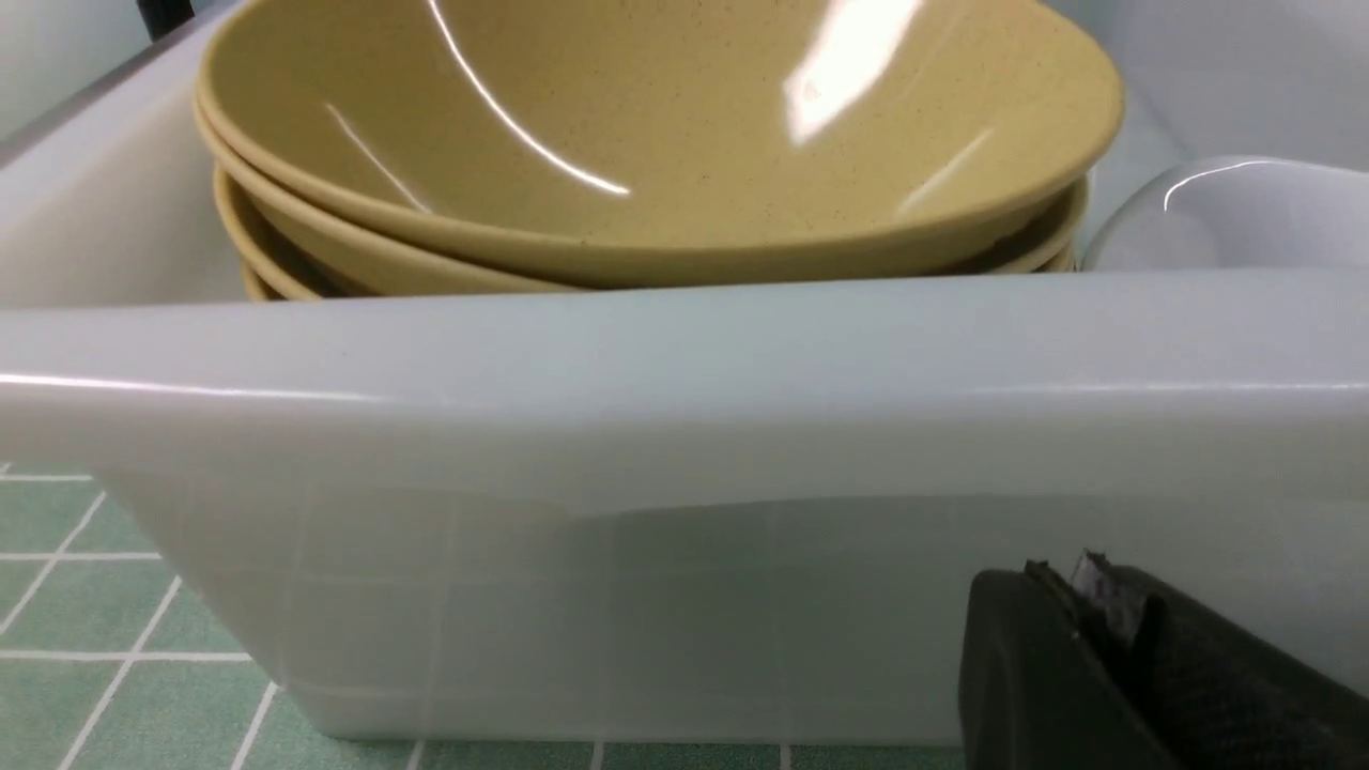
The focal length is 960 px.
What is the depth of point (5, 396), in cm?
13.9
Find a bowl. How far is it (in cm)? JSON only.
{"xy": [639, 142], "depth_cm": 31.5}
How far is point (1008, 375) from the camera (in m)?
0.127
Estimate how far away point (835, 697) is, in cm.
21.7
